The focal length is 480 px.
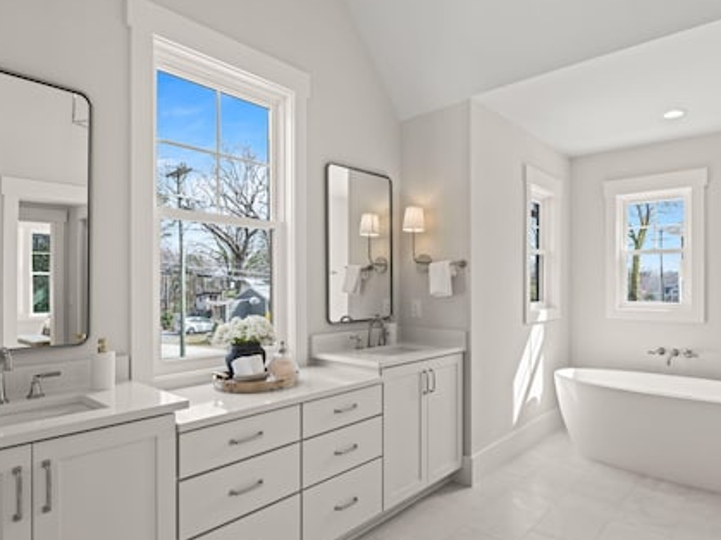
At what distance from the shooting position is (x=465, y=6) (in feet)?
9.20

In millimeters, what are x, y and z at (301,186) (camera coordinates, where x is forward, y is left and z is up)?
(2911, 340, 494)

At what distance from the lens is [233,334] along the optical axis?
234cm

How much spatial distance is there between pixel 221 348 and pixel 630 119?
3220 millimetres

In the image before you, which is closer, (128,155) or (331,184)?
(128,155)

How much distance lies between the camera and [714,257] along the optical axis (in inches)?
143

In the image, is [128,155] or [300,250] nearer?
[128,155]

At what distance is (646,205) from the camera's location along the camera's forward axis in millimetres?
4115

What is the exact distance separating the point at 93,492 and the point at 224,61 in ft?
6.72

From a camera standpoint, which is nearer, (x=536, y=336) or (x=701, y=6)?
(x=701, y=6)

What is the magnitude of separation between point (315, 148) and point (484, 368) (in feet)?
6.07

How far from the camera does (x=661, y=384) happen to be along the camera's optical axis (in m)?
3.69

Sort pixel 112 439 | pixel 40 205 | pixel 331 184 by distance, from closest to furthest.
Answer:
pixel 112 439 < pixel 40 205 < pixel 331 184

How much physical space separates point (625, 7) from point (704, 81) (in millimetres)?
874

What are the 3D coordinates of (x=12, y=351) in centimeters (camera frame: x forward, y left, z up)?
(186, 129, -31)

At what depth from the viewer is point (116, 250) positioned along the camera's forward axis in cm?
215

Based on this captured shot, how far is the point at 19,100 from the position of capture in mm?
1899

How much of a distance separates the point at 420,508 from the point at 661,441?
5.46 ft

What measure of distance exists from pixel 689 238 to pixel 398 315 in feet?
8.24

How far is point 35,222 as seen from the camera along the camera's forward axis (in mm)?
1923

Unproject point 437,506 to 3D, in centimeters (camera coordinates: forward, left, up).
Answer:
(281, -47, -142)

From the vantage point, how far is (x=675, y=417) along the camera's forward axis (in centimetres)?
294

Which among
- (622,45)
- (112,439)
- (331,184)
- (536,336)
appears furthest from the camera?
(536,336)
